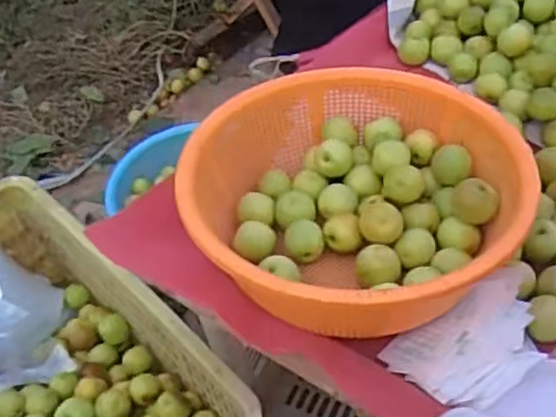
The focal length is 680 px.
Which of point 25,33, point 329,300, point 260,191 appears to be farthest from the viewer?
point 25,33

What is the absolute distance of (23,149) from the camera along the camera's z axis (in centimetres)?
130.3

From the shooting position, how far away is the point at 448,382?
1.533 feet

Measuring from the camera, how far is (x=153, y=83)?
54.45 inches

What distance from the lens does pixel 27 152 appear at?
4.256 feet

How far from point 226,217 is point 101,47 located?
969mm

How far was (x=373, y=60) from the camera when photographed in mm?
739

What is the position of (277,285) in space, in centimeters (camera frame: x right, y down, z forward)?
(-0.1, 5.4, 47.6)

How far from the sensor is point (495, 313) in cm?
49.3

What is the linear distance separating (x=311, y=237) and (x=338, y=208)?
0.04m

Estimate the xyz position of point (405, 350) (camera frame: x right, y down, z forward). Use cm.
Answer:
(9.6, 10.7, 50.8)

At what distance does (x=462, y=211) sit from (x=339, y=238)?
0.10 m

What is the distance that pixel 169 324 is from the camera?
2.241ft

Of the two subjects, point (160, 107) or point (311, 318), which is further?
point (160, 107)

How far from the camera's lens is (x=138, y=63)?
1.40 metres

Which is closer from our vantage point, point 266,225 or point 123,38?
point 266,225

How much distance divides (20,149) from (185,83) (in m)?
0.34

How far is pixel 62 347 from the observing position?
0.84 meters

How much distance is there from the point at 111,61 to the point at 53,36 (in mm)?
238

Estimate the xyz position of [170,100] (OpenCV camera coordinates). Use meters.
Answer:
(-0.213, -0.215, 1.365)

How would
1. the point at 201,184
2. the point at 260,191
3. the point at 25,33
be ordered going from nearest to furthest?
the point at 201,184 < the point at 260,191 < the point at 25,33

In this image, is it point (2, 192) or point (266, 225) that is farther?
point (2, 192)

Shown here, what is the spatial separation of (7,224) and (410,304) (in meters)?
0.60
